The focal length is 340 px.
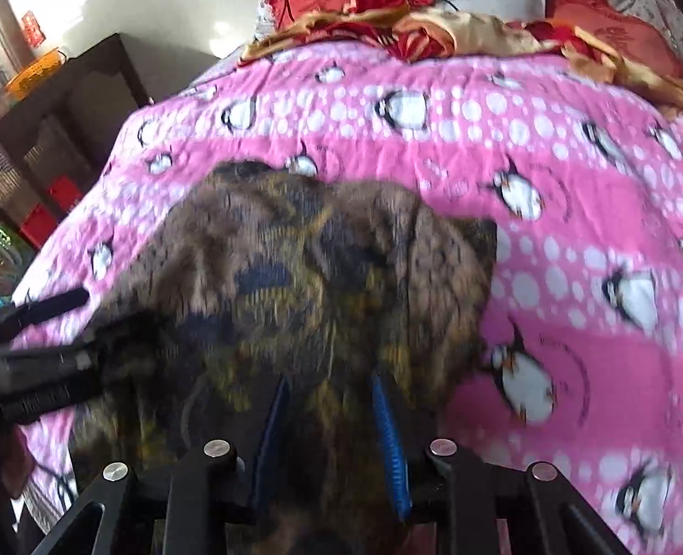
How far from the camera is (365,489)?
0.372 feet

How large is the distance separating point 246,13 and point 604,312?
4.946 feet

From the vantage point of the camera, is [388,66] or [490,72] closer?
[490,72]

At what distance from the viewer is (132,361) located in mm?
160

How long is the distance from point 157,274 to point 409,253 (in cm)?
15.0

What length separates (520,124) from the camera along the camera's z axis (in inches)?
9.28

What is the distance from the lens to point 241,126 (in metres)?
0.35

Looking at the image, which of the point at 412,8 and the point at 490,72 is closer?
the point at 490,72

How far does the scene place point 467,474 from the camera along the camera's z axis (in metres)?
0.06

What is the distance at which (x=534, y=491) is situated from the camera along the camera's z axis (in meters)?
0.06

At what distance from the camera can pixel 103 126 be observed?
62.98 inches

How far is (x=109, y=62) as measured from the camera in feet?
3.80

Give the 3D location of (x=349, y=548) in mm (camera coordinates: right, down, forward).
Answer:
(4, 100, 97)

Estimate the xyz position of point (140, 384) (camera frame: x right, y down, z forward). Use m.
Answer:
(-0.109, 0.057, 0.155)

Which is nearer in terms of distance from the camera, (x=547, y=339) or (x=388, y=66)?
(x=547, y=339)

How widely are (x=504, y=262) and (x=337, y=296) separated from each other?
11.7cm

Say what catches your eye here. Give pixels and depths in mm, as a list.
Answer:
- brown floral-print garment (321, 279): 170 mm

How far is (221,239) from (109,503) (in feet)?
0.59
